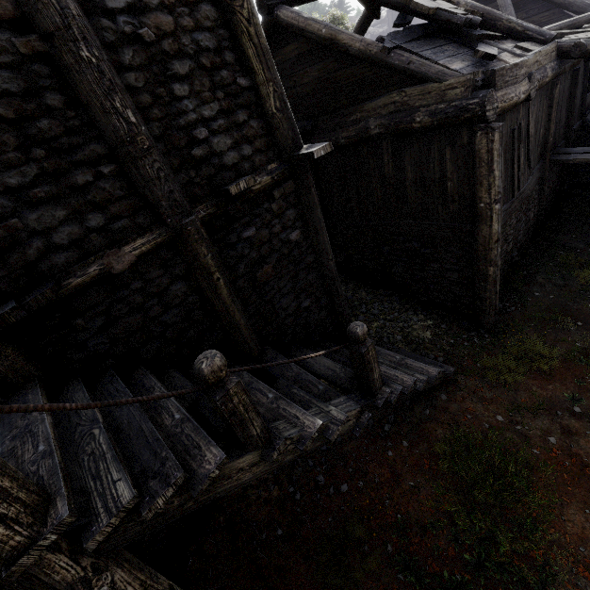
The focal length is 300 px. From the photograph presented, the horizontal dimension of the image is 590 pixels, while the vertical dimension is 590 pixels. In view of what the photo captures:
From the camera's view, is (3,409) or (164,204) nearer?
(3,409)

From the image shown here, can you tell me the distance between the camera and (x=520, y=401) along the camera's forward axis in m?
6.01

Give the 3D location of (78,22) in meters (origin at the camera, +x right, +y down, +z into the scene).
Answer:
(-2.20, -2.78, 3.10)

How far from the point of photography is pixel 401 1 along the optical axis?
20.0ft

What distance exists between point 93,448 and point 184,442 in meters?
0.74

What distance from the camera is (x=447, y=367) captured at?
6.74 m

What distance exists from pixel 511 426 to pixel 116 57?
828 centimetres

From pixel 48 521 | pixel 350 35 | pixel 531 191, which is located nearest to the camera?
pixel 48 521

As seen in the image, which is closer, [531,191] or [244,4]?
[244,4]

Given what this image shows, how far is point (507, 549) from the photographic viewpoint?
4.33m

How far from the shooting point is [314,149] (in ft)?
16.0

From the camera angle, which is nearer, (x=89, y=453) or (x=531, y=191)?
(x=89, y=453)

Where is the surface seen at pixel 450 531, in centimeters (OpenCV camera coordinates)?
(241, 364, 462)

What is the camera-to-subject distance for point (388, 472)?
5.54 m

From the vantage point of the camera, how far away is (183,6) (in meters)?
3.84

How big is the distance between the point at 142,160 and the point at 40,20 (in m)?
1.41

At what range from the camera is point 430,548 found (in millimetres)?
4591

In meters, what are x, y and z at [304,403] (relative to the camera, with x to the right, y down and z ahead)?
(0.14, 1.52, 4.21)

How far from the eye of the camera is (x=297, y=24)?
276 inches

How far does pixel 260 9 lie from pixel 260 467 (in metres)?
9.61

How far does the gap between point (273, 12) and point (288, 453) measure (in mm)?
9330

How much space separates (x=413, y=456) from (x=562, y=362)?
3939 millimetres

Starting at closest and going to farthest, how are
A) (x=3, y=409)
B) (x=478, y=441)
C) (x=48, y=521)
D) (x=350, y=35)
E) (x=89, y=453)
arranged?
(x=3, y=409), (x=48, y=521), (x=89, y=453), (x=478, y=441), (x=350, y=35)
